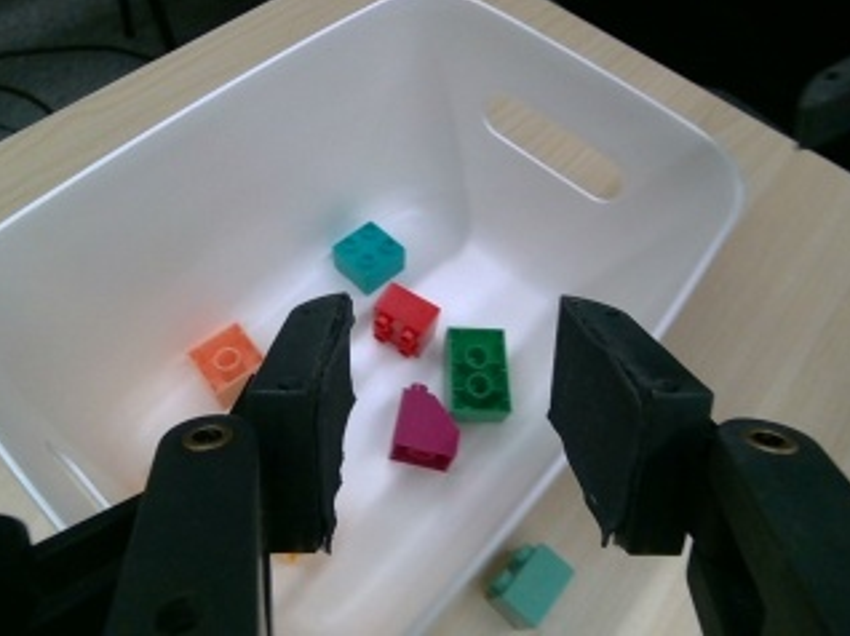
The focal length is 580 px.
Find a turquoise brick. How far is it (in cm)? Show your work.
Pixel: (370, 255)
Edges: (348, 235), (389, 277)
Size in pixels = √((389 - 348)² + (277 - 235)²) = 59 px
Physical size ≈ 3.5 cm
Distance = focal length · physical size / size in pixels = 580 · 3.5 / 59 = 34.4 cm
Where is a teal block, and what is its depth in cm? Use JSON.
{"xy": [525, 589], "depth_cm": 25.4}
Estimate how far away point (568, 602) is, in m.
0.281
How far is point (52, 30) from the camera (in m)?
1.372
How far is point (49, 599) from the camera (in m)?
0.058
